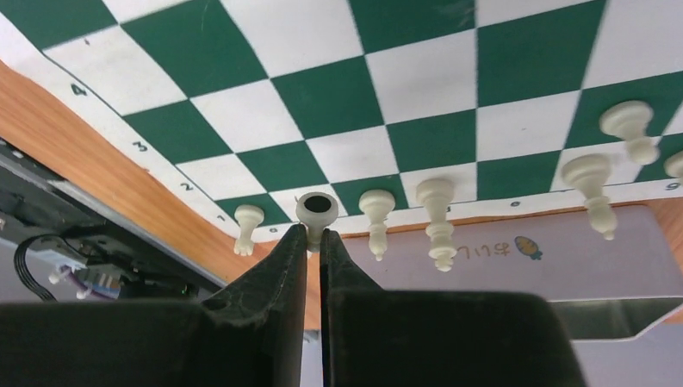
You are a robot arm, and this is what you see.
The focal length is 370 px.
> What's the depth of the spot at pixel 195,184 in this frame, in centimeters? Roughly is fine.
20
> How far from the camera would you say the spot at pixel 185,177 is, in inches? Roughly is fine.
8
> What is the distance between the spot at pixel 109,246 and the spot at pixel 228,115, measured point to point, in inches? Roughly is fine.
8
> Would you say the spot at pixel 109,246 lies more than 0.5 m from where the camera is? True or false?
false
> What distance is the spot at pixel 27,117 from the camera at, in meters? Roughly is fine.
0.16
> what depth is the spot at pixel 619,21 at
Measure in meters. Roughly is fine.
0.12
